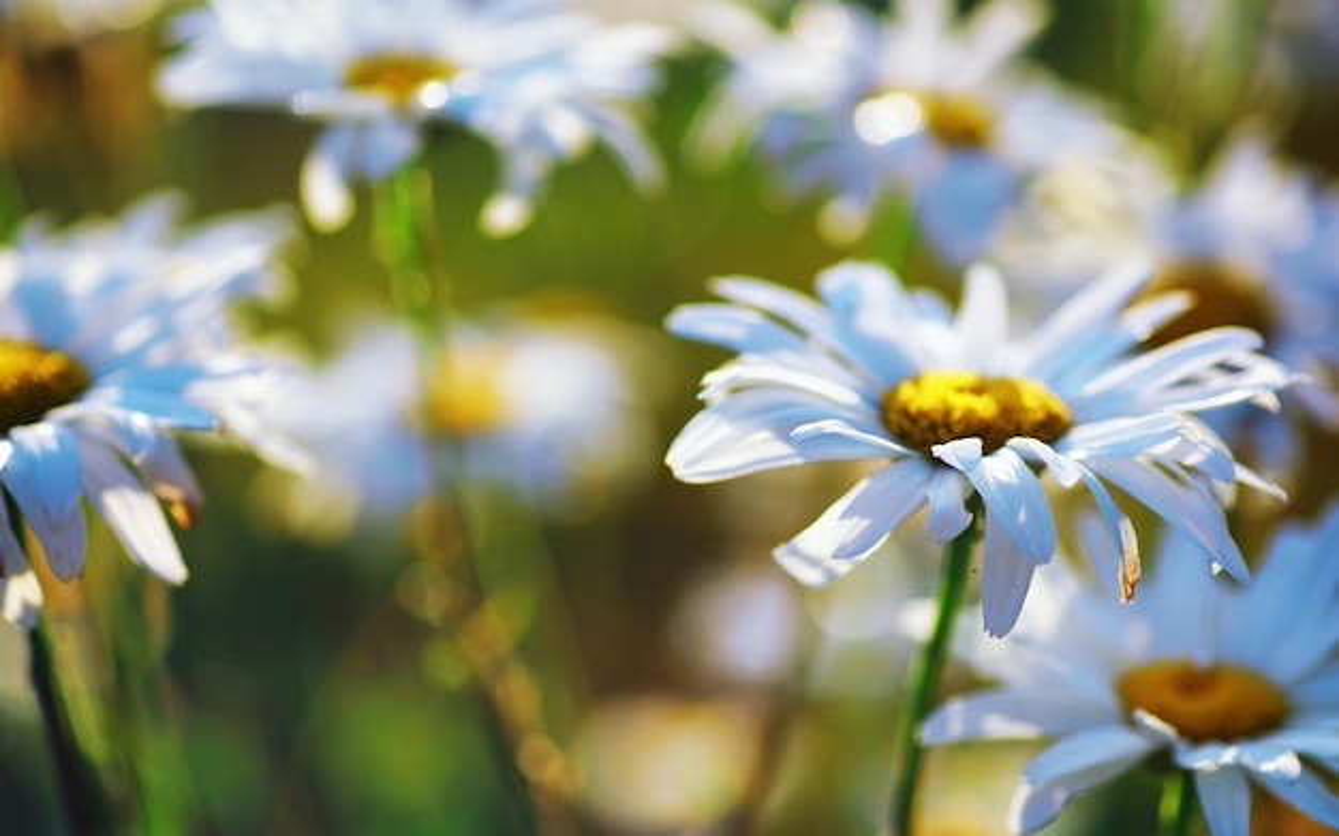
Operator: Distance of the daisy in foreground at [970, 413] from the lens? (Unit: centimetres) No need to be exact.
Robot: Approx. 27 centimetres.
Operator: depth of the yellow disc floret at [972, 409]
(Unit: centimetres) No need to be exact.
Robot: Approx. 27 centimetres.
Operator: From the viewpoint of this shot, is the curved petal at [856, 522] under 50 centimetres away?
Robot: Yes.
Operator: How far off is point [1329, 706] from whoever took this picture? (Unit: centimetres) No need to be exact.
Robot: Approx. 28 centimetres.
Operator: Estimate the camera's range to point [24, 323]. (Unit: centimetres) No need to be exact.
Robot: Approx. 30 centimetres.
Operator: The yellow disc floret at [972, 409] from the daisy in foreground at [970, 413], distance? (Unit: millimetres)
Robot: Approx. 1 millimetre.
